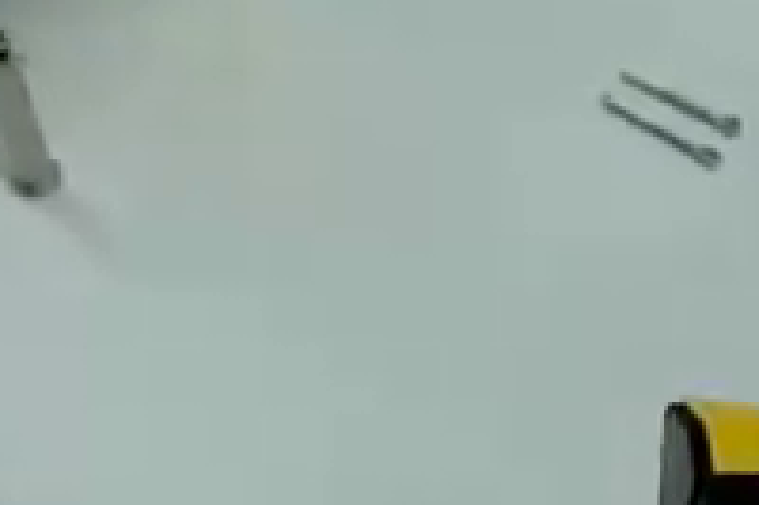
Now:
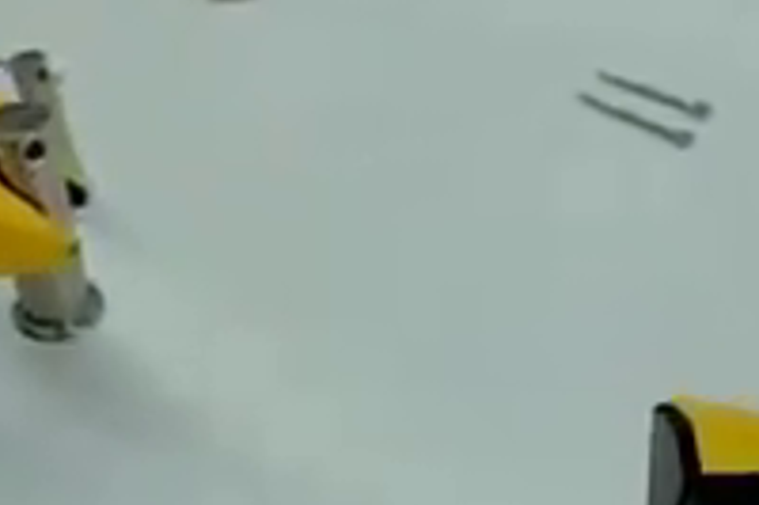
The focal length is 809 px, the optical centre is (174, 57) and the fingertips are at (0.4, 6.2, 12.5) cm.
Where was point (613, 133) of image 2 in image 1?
[636, 143]
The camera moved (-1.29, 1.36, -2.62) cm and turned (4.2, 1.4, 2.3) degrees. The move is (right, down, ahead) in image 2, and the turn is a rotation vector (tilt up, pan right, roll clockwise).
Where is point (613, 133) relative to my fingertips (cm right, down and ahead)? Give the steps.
Match in image 1: (636, 143)
Lens distortion: large, but it has little effect on this depth
Without the rotation = (636, 143) rotated by (-4.2, -1.4, -2.3) degrees = (619, 184)
Disparity in y = 184 - 133 = 51 px
Pixels from centre = 184 - 57 = 127 px
Depth = (focal length × move down - pixels from centre × move ahead) / disparity = (809 × 1.36 - 127 × (-2.62)) / 51 = (1100.24 - (-332.74)) / 51 = 1432.98 / 51 = 28.1 cm
Right of the camera ≈ 17.1 cm
Down from the camera ≈ 2.9 cm
From the fingertips = (right, down, depth) - fingertips = (17.1, 2.9, 28.1) - (0.4, 6.2, 12.5) = (16.7, -3.3, 15.6) cm
Would closing now pinch that exact spot? no
